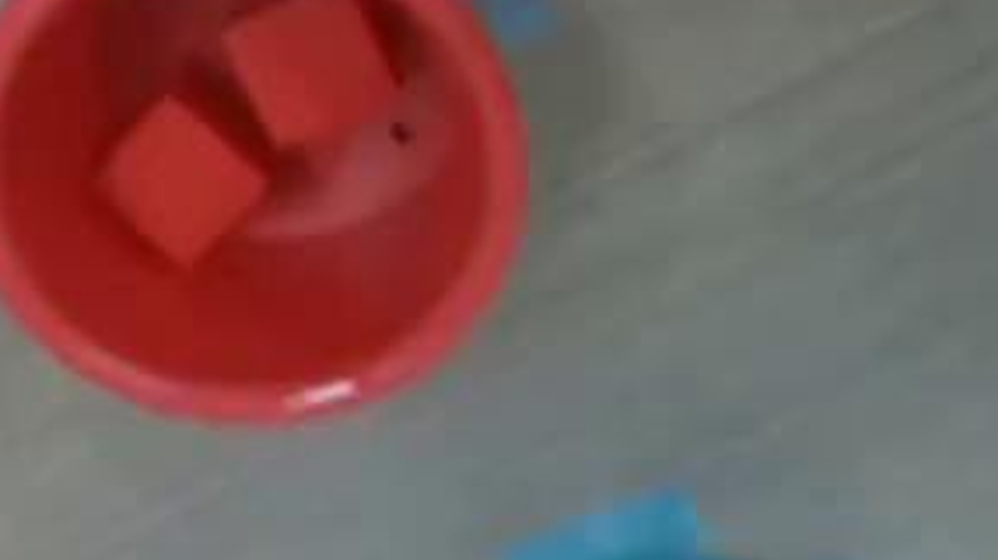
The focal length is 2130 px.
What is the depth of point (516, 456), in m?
0.462
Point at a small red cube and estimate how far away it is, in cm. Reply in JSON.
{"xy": [306, 57], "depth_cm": 38.7}
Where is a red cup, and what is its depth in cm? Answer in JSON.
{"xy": [337, 295], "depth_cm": 41.0}
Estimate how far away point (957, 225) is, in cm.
43.9
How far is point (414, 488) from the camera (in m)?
0.466
